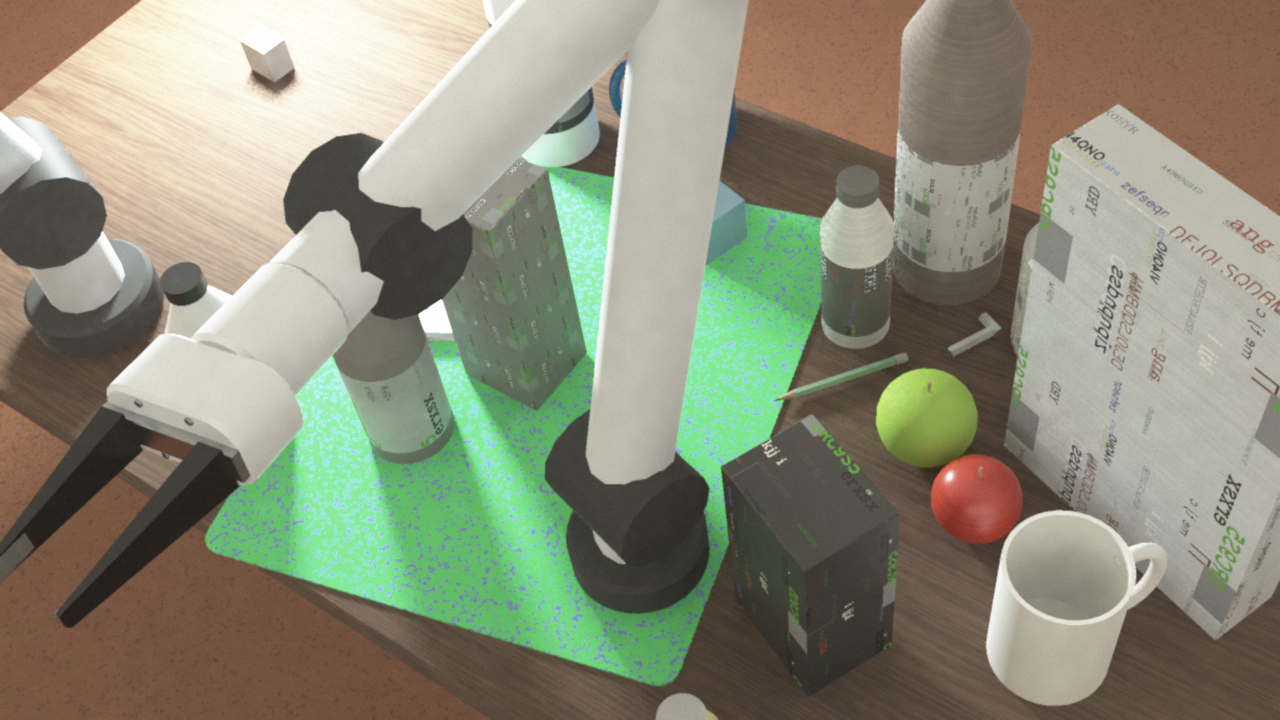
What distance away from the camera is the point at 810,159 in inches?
50.85

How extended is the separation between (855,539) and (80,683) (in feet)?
4.020

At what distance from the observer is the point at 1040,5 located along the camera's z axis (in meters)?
2.318

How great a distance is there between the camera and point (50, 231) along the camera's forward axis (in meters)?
1.134

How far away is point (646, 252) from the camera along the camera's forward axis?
0.822m

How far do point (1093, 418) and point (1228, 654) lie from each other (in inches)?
7.11

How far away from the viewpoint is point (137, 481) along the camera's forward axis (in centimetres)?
115.7

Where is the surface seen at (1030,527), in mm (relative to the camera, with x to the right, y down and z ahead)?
(245, 105, 926)

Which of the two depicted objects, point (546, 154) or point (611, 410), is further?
point (546, 154)

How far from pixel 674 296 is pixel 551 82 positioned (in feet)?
0.507

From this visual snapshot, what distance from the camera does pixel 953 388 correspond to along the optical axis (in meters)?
1.049

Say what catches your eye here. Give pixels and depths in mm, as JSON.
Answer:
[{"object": "pencil", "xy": [845, 376], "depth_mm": 1132}, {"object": "block", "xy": [267, 53], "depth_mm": 1405}]

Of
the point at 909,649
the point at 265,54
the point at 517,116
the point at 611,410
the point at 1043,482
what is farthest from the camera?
the point at 265,54

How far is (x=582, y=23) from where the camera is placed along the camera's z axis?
2.384ft

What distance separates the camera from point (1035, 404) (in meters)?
1.018

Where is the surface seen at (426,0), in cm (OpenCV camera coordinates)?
(-21.5, -36.1, 148.5)

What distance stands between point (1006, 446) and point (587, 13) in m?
0.522

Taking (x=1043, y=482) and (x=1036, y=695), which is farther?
(x=1043, y=482)
